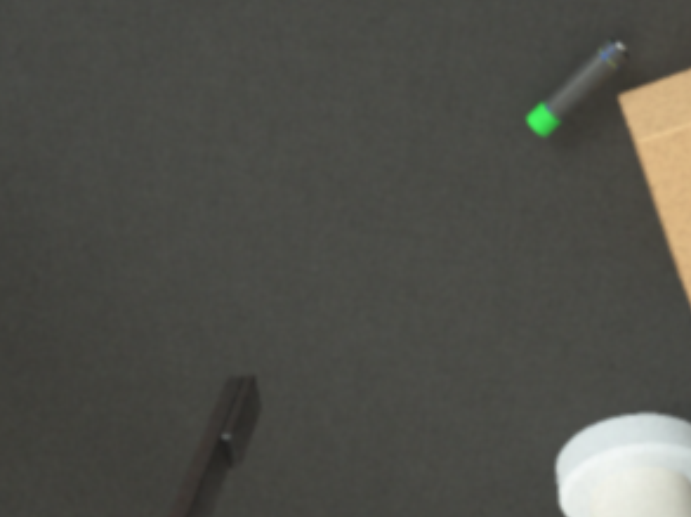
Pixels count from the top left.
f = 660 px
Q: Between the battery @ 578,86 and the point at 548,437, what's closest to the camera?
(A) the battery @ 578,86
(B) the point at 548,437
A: A
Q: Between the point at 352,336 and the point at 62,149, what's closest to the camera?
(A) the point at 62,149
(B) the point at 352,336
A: A
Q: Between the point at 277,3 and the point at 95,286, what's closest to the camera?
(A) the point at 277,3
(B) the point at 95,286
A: A
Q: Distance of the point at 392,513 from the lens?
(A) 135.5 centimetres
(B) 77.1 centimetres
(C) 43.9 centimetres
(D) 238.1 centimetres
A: C
